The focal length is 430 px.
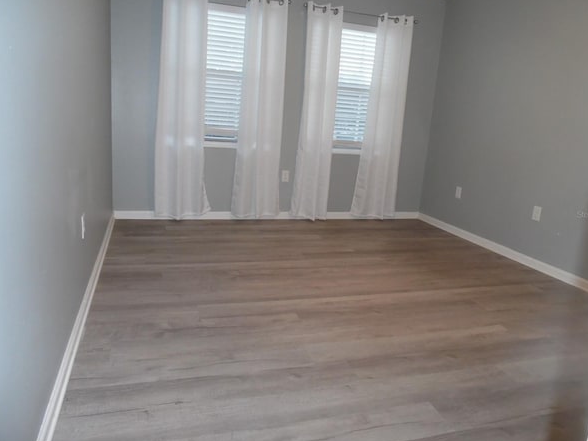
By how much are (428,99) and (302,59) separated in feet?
4.99

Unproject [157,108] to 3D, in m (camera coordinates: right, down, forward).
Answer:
(-1.23, -1.01, 3.83)

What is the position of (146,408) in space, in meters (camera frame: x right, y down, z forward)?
(-0.52, 0.66, 1.52)

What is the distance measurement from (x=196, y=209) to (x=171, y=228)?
0.37 m

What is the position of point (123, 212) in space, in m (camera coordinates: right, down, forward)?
(-1.62, -0.08, 4.08)

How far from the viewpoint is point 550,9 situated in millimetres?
3345

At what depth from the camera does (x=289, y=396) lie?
1.65 m

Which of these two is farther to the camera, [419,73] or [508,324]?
[419,73]

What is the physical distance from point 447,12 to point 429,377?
13.2 ft

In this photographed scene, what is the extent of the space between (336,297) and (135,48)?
284 cm

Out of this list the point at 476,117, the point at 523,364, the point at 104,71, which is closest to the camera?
the point at 523,364

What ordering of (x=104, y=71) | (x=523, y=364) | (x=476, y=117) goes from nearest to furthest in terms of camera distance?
(x=523, y=364), (x=104, y=71), (x=476, y=117)

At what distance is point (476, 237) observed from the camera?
4.11m

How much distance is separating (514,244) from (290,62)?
264cm

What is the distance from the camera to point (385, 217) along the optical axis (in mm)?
4798

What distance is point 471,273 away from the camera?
3.24 m

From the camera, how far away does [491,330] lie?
232 cm

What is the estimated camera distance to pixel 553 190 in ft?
11.0

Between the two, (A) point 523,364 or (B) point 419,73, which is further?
(B) point 419,73

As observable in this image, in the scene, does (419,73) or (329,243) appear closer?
(329,243)

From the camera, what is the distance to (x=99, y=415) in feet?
4.82

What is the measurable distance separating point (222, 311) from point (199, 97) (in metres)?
2.24

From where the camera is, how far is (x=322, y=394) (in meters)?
1.68
